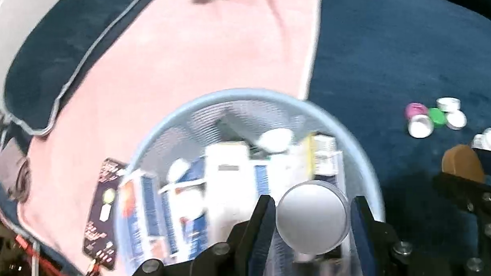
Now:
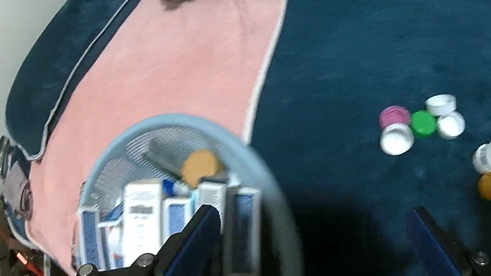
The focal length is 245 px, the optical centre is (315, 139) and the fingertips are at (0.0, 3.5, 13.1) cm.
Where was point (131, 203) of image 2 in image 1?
[215, 162]
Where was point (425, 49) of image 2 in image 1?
[431, 63]
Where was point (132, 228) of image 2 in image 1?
[218, 185]
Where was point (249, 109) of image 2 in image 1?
[300, 96]
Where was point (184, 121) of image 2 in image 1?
[264, 94]
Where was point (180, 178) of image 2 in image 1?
[254, 144]
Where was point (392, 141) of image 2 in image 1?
[417, 128]
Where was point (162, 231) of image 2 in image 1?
[249, 188]
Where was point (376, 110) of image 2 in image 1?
[400, 105]
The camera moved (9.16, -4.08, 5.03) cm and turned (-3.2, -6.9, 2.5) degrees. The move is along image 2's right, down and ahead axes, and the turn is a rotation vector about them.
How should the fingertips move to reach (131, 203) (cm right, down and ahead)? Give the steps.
Same point in image 1: (215, 162)
Lens distortion: too large to triangulate
Depth ~ 15.6 cm
Right of the camera ~ -15.2 cm
Down from the camera ~ 5.3 cm
From the fingertips = (right, down, depth) - fingertips = (-15.2, 5.3, 15.6) - (0.0, 3.5, 13.1) = (-15.2, 1.8, 2.5) cm
Between the fingers? no
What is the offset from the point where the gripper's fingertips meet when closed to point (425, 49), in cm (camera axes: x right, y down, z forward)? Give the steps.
Same point in image 1: (431, 63)
Lens distortion: too large to triangulate
Depth ~ 29.1 cm
Right of the camera ~ 14.9 cm
Down from the camera ~ -12.1 cm
From the fingertips = (right, down, depth) - fingertips = (14.9, -12.1, 29.1) - (0.0, 3.5, 13.1) = (14.9, -15.6, 16.0) cm
Between the fingers? no
